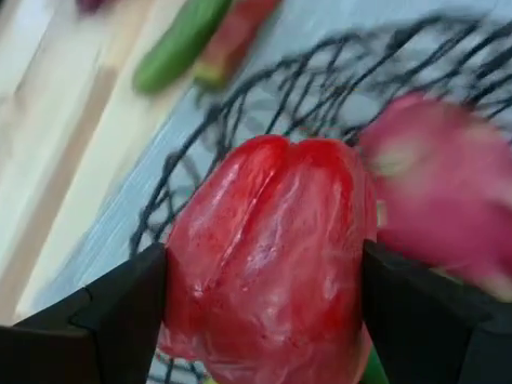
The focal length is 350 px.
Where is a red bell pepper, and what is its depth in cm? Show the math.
Position in the image: (270, 270)
Opposite edges: (169, 261), (360, 261)
Span in the image = 360 − 169 = 191 px
Actual span ≈ 5.3 cm
Distance = focal length × actual span ÷ span in the image = 350 × 5.3 ÷ 191 = 9.7 cm
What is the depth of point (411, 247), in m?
0.19
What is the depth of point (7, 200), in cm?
37.6
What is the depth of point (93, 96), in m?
0.38
